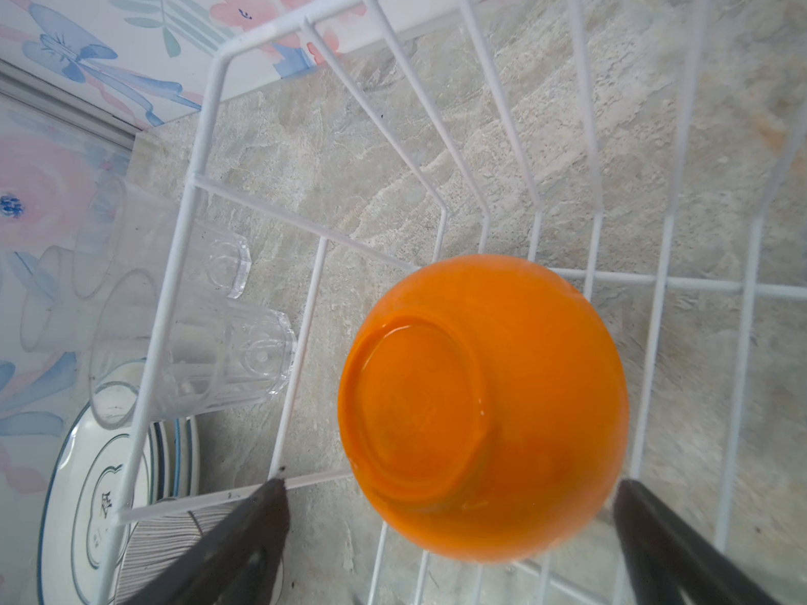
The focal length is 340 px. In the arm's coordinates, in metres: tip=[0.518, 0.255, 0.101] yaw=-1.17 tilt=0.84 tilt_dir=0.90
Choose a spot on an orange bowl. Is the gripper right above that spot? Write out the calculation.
Orange bowl: at (481, 411)
Spot straight below the gripper: (448, 499)
Error right in the image ≈ 0.011 m
Error up in the image ≈ 0.023 m
Image right, in the arm's axes = (cos(yaw), sin(yaw)) = (cos(-1.17), sin(-1.17)) = (0.390, -0.921)
Image up, in the arm's axes = (-sin(yaw), cos(yaw)) = (0.921, 0.390)
Move = error right × image right + error up × image up = 0.011 × (0.390, -0.921) + 0.023 × (0.921, 0.390) = (0.025, -0.001) m
New position = tip + move = (0.518, 0.255) + (0.025, -0.001) = (0.543, 0.254) m
Distance to move = √(0.025² + (-0.001)²) = 0.025 m
Lined up (within 0.02 m)? 0.025 ≥ 0.02, so no
